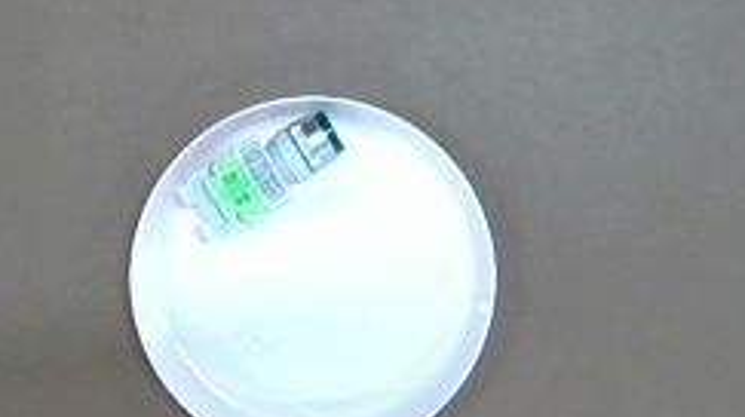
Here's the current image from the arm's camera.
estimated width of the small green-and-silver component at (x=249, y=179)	36 mm
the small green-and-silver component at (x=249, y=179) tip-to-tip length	77 mm
